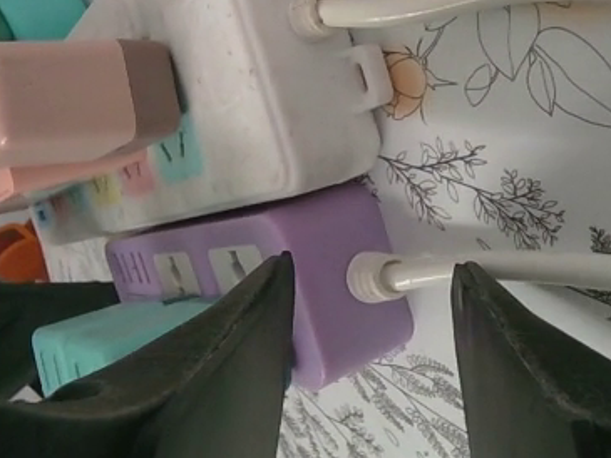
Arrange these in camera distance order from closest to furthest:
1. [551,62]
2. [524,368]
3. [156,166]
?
[524,368] < [551,62] < [156,166]

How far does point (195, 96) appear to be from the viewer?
176 millimetres

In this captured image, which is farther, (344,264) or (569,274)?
(344,264)

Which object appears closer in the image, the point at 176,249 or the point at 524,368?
the point at 524,368

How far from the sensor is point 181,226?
224 mm

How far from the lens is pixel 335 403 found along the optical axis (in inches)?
9.25

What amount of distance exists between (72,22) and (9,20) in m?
0.027

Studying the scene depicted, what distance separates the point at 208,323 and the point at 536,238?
72 mm

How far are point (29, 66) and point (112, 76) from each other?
0.75 inches

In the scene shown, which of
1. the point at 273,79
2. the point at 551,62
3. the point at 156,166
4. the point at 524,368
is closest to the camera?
the point at 524,368

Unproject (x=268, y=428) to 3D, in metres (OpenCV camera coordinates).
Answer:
(-0.006, 0.035, 0.119)

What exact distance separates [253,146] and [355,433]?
119 millimetres

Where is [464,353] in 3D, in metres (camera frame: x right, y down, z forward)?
(0.030, 0.023, 0.121)

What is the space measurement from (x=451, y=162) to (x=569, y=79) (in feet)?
0.127

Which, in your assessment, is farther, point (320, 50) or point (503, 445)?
point (320, 50)

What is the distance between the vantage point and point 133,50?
17.3 centimetres

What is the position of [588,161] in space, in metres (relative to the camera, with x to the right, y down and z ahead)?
(0.054, -0.013, 0.120)

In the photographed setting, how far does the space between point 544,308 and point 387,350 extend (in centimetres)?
5.1

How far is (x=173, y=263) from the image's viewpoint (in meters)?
0.231

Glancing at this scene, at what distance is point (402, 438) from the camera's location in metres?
0.207

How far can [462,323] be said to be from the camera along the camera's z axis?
12.3cm

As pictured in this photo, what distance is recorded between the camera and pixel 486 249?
15.0cm

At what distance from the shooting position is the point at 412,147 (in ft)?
0.525
